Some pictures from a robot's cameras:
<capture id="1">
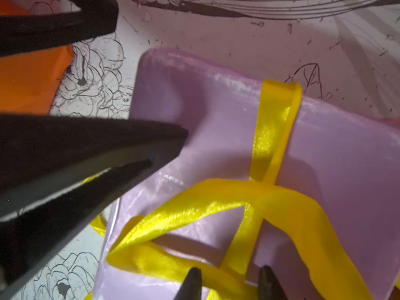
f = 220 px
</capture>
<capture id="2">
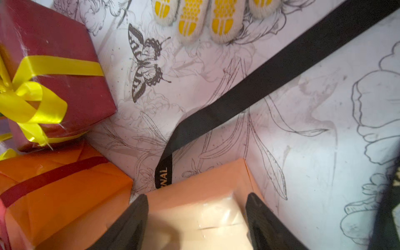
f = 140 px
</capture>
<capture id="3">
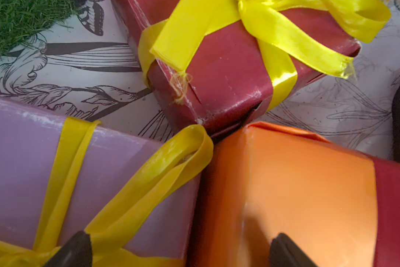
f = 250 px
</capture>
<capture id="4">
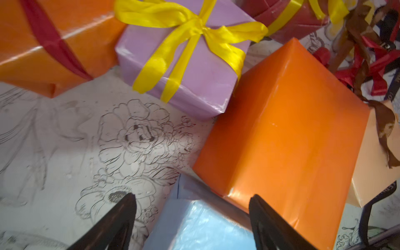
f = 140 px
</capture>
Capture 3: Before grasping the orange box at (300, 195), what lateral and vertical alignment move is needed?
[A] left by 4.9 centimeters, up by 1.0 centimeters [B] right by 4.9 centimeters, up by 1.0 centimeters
[B]
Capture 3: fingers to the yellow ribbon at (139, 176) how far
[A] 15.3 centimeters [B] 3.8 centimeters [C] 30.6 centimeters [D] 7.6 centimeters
[B]
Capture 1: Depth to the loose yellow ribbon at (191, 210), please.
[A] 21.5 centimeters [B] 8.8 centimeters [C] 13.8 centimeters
[B]
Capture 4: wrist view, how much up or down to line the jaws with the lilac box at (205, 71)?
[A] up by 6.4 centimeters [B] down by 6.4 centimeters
[A]
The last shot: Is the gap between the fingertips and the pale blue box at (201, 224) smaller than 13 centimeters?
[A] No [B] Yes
[B]
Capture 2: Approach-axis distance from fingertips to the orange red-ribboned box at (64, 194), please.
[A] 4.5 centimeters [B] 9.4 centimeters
[A]
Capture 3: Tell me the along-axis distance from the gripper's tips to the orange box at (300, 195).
1.4 centimeters
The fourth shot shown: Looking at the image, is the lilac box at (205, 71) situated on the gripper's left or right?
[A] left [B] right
[B]
